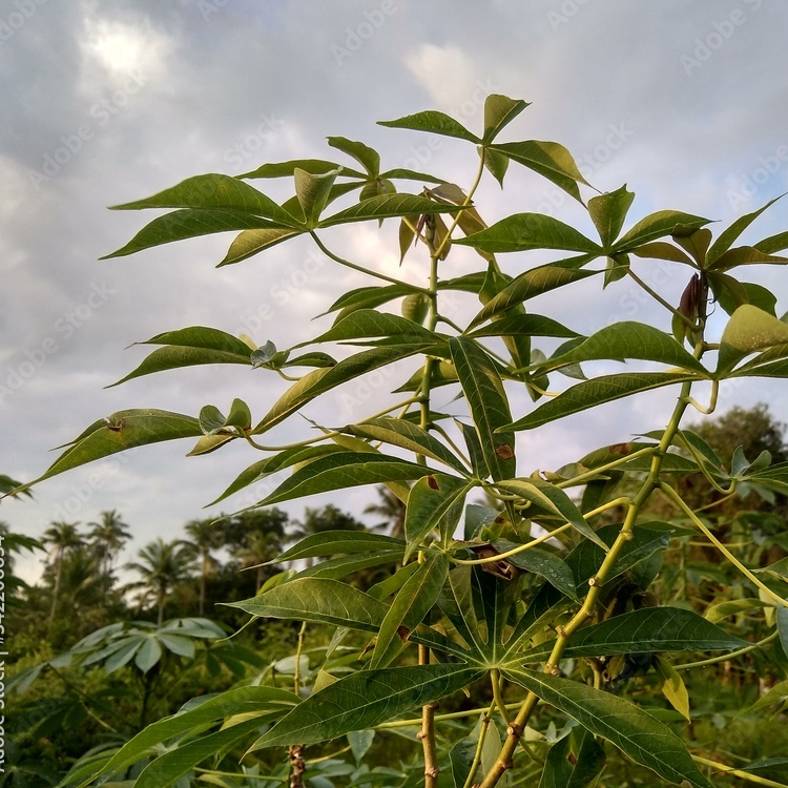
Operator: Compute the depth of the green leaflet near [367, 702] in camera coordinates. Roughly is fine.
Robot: 60 cm.
